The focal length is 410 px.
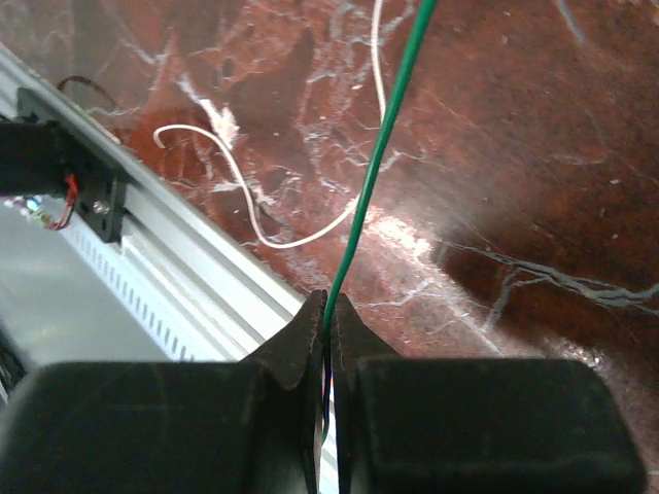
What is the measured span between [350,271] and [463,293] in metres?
0.06

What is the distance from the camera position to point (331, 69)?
192 millimetres

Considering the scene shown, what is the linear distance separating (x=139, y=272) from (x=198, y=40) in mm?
184

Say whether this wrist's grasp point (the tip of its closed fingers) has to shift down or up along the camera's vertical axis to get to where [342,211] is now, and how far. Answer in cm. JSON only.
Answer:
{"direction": "up", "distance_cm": 3.7}

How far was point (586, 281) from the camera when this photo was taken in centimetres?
14.3

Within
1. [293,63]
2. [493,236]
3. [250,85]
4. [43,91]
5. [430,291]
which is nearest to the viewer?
[493,236]

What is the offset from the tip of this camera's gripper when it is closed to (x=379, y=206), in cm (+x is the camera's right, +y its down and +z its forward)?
(2.8, -3.8, 4.0)

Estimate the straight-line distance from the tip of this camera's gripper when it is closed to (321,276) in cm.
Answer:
6.8

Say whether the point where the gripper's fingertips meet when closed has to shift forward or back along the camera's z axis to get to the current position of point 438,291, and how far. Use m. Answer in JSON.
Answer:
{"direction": "forward", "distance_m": 0.029}

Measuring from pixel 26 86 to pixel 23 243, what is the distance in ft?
0.64

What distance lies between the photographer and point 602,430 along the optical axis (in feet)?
0.10

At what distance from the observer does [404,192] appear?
18.0 centimetres

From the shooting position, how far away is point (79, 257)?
39.6 centimetres

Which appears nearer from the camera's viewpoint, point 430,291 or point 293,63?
point 430,291

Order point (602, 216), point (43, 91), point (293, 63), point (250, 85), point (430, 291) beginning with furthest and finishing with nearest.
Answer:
point (43, 91) > point (250, 85) > point (293, 63) > point (430, 291) > point (602, 216)

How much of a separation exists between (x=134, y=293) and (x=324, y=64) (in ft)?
0.83

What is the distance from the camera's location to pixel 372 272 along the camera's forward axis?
0.647ft

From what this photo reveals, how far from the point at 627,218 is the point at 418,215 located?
75mm

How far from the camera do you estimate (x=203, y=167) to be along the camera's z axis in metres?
0.26

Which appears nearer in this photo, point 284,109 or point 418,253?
point 418,253

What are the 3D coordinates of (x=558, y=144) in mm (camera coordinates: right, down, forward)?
(80, -37, 141)

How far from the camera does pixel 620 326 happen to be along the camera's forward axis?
13.9 cm

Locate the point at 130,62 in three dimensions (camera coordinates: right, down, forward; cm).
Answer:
(-14.7, -13.7, 29.2)

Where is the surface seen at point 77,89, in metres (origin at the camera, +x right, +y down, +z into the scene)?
(-0.220, -0.140, 0.346)

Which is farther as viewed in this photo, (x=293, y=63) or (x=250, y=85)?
(x=250, y=85)

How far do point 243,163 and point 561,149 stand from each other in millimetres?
166

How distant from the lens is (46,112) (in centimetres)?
36.6
